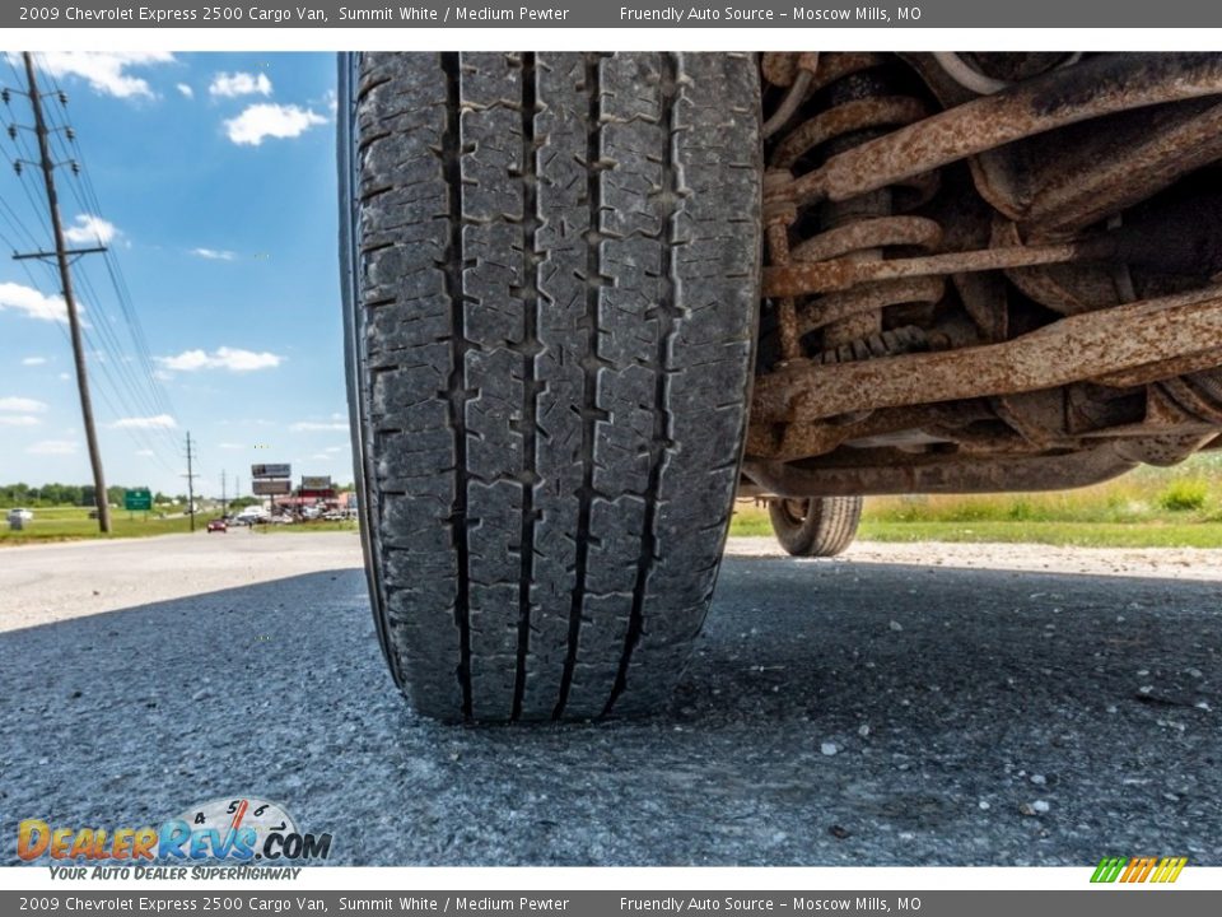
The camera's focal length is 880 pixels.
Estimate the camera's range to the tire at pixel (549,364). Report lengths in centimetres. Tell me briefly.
Somewhere near 56.9cm.

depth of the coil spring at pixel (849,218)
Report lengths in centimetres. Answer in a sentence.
The depth is 74.9cm.

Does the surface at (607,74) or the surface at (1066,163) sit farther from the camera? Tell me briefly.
the surface at (1066,163)

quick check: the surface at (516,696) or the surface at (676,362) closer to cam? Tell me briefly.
Closer: the surface at (676,362)

